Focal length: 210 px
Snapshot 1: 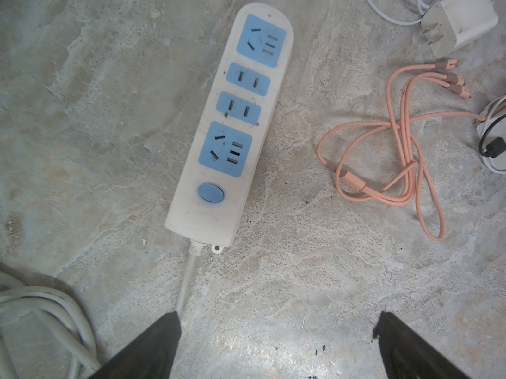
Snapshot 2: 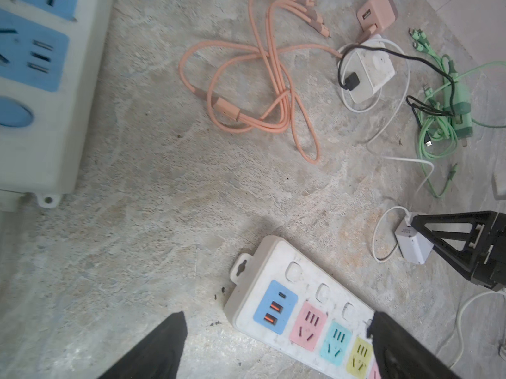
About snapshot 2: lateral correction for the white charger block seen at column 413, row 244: right
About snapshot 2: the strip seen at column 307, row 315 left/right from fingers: 3 cm to the right
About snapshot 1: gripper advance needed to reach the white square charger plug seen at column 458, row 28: 20 cm
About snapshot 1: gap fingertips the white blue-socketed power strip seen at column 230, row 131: 13 cm
